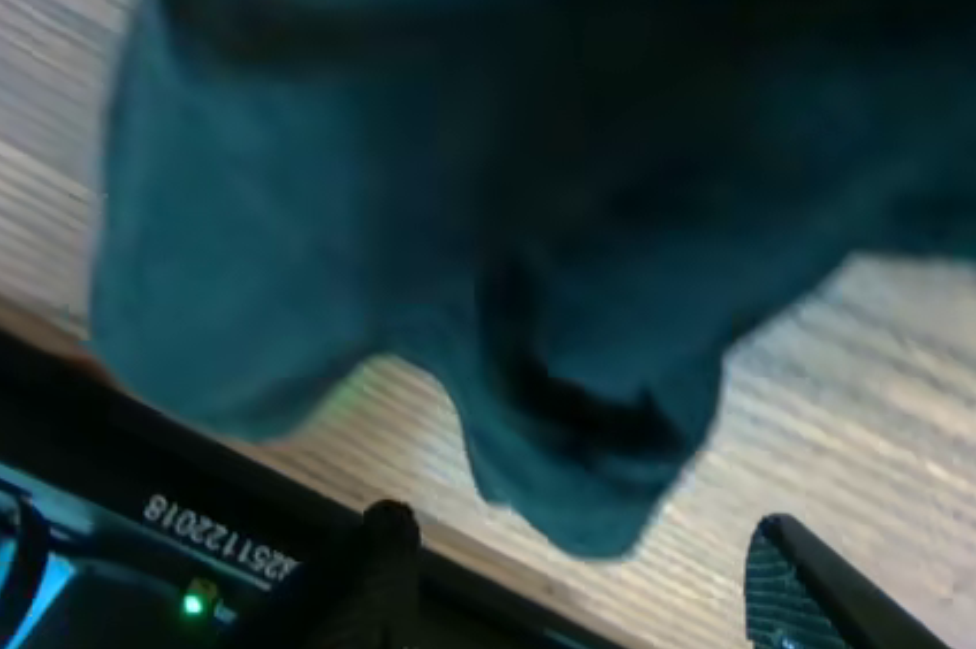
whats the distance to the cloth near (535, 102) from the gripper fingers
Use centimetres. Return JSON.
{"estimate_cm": 6}
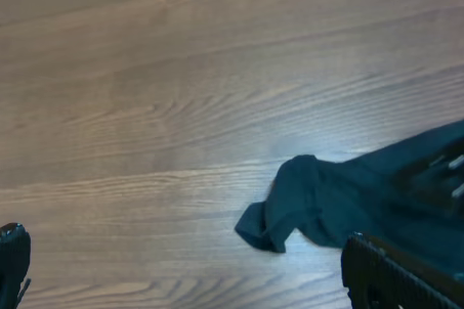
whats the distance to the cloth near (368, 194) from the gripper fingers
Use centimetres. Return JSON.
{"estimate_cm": 44}
